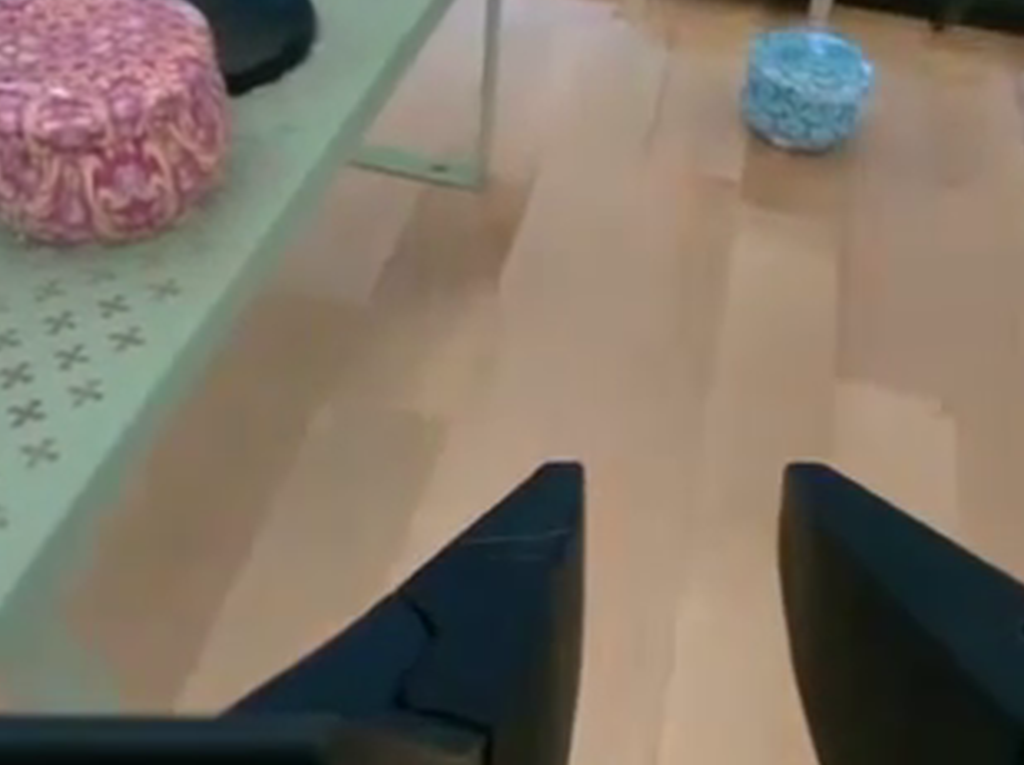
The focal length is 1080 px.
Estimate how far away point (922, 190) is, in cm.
51.7
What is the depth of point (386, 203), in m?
0.475
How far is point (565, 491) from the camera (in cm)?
9.8
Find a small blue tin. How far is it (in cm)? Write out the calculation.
Location: (806, 87)
Edge pixels: (748, 80), (866, 97)
Span in pixels = √((866 − 748)² + (97 − 80)²) = 119 px
Actual span ≈ 5.6 cm
Distance from the camera = focal length × actual span / span in pixels = 1080 × 5.6 / 119 = 50.8 cm
